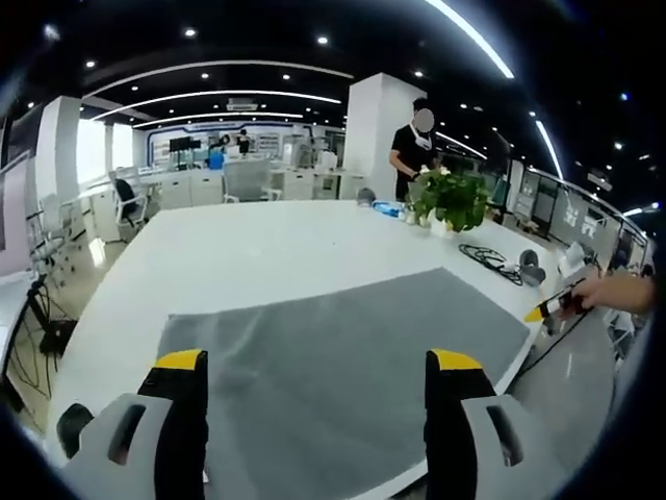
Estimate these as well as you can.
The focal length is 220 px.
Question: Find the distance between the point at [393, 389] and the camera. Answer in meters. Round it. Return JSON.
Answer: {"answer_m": 0.25}

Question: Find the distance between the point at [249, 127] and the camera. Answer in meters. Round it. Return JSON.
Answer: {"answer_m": 5.69}

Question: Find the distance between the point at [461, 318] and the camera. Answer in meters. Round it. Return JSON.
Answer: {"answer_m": 0.39}

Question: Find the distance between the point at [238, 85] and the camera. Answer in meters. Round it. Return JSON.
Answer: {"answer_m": 4.02}

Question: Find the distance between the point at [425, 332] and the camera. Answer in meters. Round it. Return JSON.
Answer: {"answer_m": 0.36}

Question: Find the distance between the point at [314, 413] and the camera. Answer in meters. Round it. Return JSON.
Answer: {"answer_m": 0.21}

